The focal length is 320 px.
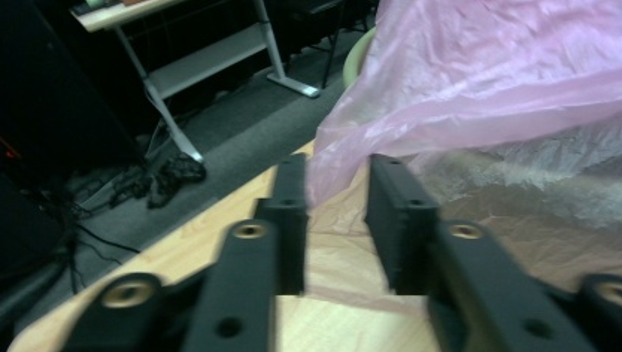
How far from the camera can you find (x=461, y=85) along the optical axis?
0.140 meters

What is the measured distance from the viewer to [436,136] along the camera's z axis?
4.65 inches

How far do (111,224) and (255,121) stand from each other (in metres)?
0.885

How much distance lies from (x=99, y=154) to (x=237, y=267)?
1.783 m

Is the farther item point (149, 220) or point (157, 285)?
point (149, 220)

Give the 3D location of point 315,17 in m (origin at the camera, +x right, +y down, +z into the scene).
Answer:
(0.025, -0.861, 1.754)

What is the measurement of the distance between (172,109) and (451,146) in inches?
80.74

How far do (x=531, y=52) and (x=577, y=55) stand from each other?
0.065 ft

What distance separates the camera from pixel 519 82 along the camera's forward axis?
0.141 meters

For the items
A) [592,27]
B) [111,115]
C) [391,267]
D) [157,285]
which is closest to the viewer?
[157,285]

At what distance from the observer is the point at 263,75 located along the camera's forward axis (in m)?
2.235

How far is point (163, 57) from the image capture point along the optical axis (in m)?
1.782

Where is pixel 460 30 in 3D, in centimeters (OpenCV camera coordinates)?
(7.7, -7.5, 16.5)

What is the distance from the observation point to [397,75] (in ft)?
0.481

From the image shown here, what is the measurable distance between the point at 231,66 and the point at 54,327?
1.992m

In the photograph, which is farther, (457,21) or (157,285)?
(457,21)

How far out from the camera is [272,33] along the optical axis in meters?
1.951

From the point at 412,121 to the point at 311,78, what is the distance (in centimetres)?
204.3

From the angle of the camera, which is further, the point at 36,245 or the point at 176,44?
the point at 176,44

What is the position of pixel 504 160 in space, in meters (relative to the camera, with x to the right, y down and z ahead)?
(0.068, -0.005, 0.113)

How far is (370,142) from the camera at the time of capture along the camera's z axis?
0.387 feet

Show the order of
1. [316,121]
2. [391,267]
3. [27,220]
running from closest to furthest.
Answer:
[391,267] → [27,220] → [316,121]

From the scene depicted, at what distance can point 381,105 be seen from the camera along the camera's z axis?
139 mm
